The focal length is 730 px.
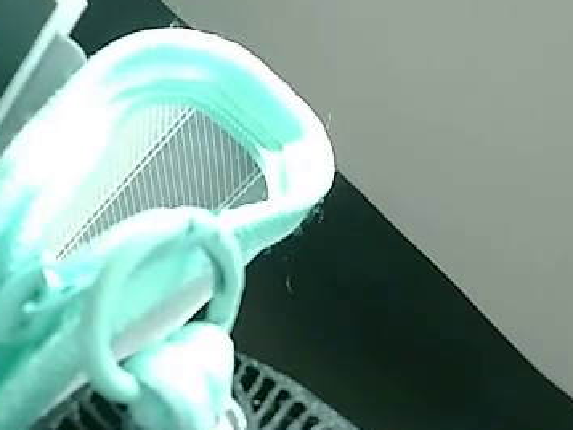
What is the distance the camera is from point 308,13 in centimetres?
39.9

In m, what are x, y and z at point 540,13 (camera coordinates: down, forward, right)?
(-0.088, 0.334, 0.110)

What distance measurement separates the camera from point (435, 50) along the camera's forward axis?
1.221 ft

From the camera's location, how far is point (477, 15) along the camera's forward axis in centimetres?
35.1

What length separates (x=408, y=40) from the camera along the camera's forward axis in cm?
37.7

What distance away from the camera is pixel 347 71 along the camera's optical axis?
1.330 feet

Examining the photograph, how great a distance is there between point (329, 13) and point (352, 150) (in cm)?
8.0

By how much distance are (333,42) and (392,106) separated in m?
0.047

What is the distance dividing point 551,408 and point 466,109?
0.202 m

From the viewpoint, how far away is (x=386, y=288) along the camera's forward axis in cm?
44.3

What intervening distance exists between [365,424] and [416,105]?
169 millimetres

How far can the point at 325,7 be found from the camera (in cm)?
39.1

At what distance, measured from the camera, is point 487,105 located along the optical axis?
0.373 metres

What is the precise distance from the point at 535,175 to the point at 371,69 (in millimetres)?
100

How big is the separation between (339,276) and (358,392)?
7.1 cm

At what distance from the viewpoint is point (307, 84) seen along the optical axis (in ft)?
1.386

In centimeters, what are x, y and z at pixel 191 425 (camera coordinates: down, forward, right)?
(2.8, 9.5, -1.2)

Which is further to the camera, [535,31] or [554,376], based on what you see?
[554,376]

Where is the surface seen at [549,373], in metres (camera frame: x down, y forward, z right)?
(0.093, 0.441, 0.154)

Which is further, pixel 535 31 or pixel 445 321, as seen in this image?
pixel 445 321

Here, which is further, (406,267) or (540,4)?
(406,267)
